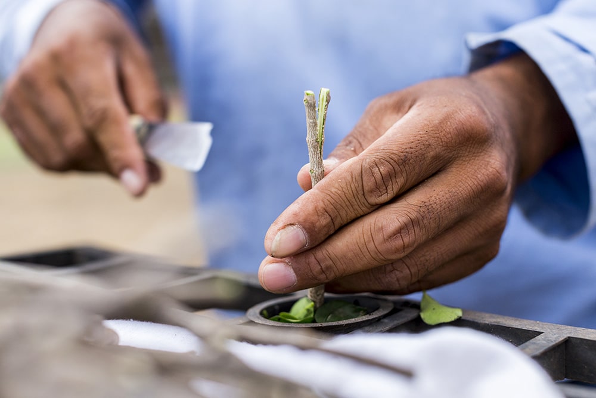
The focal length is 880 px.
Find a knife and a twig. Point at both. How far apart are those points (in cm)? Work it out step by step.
Knife: at (174, 141), depth ≈ 50.6 cm
Twig: at (316, 158), depth ≈ 35.0 cm
Gap in the image plane ≈ 8.0 cm
Depth gap = 50.6 − 35.0 = 15.6 cm
Distance = √(gap in the image plane² + depth gap²) = √(8.0² + 15.6²) = 17.5 cm
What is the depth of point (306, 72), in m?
0.630
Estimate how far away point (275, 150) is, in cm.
64.0
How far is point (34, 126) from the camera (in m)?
0.605
